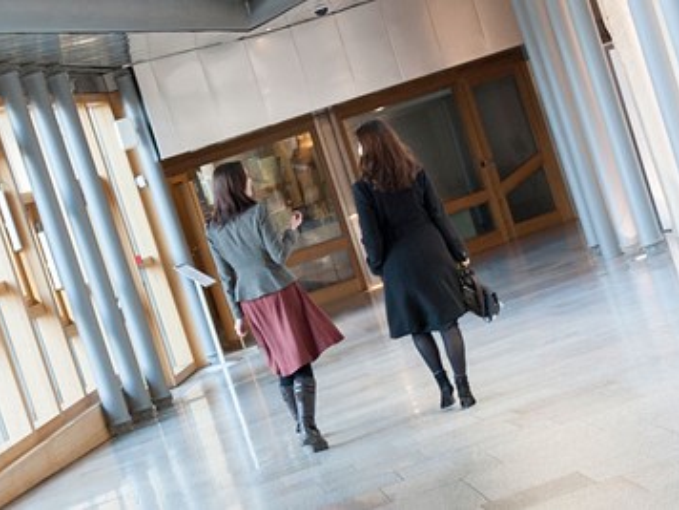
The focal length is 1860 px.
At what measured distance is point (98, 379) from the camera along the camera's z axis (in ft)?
49.4

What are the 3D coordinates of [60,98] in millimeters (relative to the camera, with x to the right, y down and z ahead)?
(-2531, -1418, 16762)

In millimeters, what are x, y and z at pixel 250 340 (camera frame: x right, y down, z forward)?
(-1093, 1058, 22896)

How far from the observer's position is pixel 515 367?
35.8 feet

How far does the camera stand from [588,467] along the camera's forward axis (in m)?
6.88

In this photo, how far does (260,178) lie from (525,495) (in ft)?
59.1

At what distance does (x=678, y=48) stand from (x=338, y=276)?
1182 centimetres

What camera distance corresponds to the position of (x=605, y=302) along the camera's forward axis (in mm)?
13380

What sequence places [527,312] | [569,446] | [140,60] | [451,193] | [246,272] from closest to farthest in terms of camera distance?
1. [569,446]
2. [246,272]
3. [527,312]
4. [140,60]
5. [451,193]

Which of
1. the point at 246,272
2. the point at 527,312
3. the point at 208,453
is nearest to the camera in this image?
the point at 246,272

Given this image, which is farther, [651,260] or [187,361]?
[187,361]

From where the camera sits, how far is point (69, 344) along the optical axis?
15453mm

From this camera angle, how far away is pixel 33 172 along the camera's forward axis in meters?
15.0

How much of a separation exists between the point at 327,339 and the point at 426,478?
6.72 ft

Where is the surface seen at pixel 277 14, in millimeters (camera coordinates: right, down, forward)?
(-575, -2227, 17226)

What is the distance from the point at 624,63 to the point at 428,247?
399 inches

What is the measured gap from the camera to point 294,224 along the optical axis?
9.23 m

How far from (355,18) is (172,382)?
18.5 ft

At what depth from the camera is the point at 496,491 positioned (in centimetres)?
687

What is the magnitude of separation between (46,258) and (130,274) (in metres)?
1.02

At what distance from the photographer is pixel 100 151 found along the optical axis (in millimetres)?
19422

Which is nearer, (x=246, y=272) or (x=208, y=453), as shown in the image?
(x=246, y=272)

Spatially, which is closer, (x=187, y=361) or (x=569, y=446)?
(x=569, y=446)
